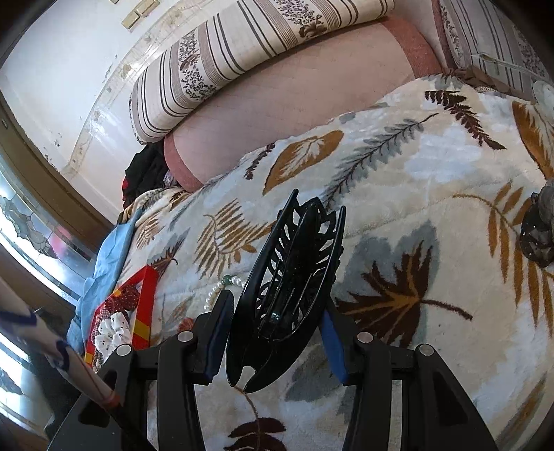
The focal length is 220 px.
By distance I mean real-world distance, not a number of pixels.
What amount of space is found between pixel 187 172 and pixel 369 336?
601 mm

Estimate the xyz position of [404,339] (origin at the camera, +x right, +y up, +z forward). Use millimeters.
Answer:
(87, -75, 111)

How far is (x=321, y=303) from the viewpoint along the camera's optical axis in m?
0.096

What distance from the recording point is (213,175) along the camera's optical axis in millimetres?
555

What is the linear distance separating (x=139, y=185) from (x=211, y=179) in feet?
1.325

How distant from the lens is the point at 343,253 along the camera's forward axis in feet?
0.612

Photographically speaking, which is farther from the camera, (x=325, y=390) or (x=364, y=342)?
(x=325, y=390)

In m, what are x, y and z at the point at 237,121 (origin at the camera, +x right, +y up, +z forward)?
(-0.090, 0.244, 0.459)

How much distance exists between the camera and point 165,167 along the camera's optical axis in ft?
2.159

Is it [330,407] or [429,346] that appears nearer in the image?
[429,346]

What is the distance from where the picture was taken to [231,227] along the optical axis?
31.2 cm

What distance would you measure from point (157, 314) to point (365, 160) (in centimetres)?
36.7

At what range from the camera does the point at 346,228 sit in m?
0.202

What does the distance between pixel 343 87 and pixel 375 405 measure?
48.8 cm

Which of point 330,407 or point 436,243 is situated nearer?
point 330,407

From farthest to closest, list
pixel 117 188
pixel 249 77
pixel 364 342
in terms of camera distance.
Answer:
pixel 117 188, pixel 249 77, pixel 364 342

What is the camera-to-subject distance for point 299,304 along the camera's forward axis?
10.1cm

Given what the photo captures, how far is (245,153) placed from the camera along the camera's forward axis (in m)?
0.505

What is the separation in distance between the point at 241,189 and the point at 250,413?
1.091ft

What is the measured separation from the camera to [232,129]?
1.548ft

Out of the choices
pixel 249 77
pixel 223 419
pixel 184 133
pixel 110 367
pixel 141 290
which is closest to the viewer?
pixel 110 367

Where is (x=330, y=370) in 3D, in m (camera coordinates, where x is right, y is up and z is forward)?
(0.039, -0.102, 0.125)

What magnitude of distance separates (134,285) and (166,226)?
16.8 cm
